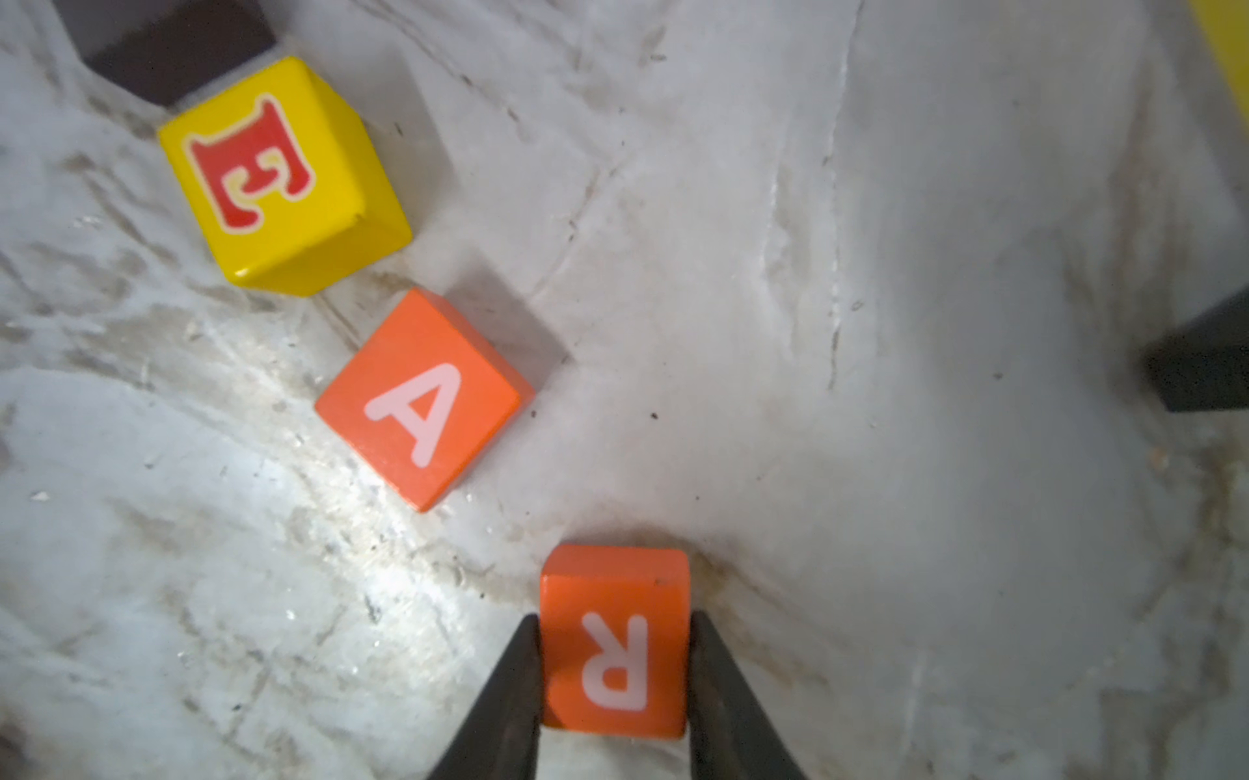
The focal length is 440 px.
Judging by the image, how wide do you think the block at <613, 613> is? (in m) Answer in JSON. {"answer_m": 0.028}
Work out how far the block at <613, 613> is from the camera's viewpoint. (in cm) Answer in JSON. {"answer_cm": 8.4}
